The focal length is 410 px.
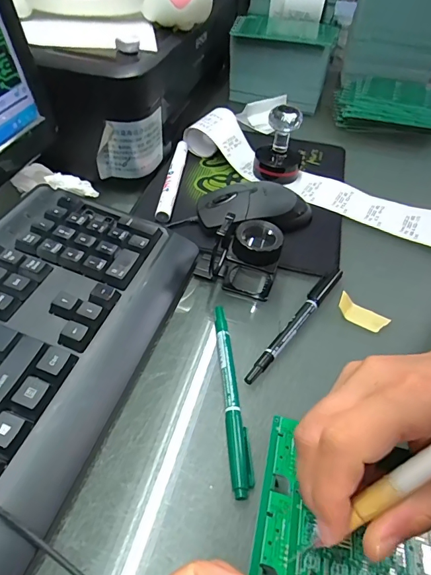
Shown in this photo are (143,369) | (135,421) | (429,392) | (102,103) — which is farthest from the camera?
(102,103)

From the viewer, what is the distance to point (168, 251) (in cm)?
35.4

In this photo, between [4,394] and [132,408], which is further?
[132,408]

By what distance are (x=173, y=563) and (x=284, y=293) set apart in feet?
0.700

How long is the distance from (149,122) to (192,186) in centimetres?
8.2

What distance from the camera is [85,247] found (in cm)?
32.3

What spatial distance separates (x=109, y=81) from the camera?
35.6 centimetres

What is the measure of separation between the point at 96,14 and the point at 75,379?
0.380 meters

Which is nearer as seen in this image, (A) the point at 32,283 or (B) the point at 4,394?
(B) the point at 4,394

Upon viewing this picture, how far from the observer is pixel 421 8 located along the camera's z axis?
612 millimetres

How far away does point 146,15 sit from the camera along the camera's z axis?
1.381 ft

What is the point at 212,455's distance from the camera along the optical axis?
253mm

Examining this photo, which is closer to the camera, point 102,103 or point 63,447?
point 63,447

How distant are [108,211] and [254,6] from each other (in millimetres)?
489

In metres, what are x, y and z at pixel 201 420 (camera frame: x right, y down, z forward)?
(-0.009, 0.088, 0.267)

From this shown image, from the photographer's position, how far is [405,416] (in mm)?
172

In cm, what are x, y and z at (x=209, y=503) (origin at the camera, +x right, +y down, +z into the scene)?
(-0.3, 12.4, 23.3)

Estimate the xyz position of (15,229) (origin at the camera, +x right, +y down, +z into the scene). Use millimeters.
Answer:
(-164, -48, 329)

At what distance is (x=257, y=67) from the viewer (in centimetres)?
56.7

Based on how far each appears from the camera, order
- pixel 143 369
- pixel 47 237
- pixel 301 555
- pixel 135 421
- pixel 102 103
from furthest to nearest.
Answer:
pixel 102 103 > pixel 47 237 > pixel 143 369 > pixel 135 421 > pixel 301 555

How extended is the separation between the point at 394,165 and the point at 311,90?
15.9cm

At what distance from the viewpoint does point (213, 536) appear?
22.2 centimetres

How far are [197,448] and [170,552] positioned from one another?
0.057m
